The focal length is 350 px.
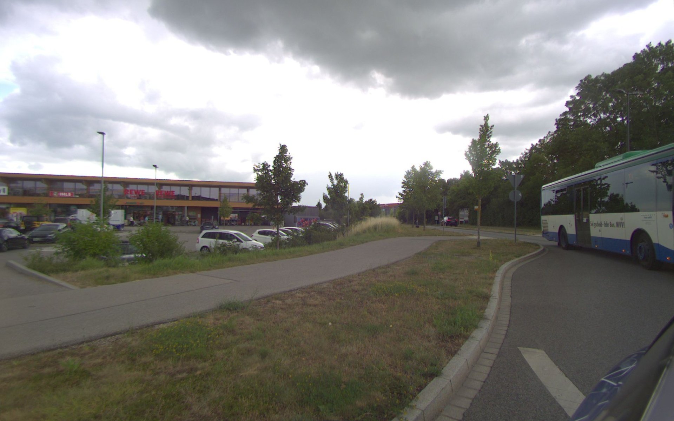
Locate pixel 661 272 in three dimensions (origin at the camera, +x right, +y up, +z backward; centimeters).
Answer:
(779, -150, -824)

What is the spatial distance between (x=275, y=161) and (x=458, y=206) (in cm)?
6790

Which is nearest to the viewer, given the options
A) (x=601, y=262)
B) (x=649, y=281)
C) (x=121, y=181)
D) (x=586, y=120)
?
(x=649, y=281)

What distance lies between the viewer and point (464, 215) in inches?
2894

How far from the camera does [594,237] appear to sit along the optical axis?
1201 centimetres

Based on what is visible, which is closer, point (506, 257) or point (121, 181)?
point (506, 257)

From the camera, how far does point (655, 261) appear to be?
28.8 ft

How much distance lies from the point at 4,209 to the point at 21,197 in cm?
1038

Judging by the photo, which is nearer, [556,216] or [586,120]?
[556,216]

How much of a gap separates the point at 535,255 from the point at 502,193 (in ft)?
157

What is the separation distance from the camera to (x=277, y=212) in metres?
18.5

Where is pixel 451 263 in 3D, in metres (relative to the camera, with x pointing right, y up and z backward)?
(3.10, -1.43, -9.04)

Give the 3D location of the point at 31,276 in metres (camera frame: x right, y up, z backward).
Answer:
(-6.95, -1.55, -8.03)

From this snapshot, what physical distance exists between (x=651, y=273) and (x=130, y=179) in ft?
228

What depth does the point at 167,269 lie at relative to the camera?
802 centimetres

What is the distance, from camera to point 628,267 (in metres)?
9.12

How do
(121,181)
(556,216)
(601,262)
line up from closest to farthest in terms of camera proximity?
(601,262) < (556,216) < (121,181)

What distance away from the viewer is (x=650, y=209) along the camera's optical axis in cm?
882

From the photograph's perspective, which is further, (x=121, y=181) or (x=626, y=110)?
(x=121, y=181)

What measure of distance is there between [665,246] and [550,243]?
9.60 metres

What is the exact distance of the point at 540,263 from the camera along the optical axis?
396 inches

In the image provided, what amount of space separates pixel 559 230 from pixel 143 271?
16.5m

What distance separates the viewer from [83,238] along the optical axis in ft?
38.9
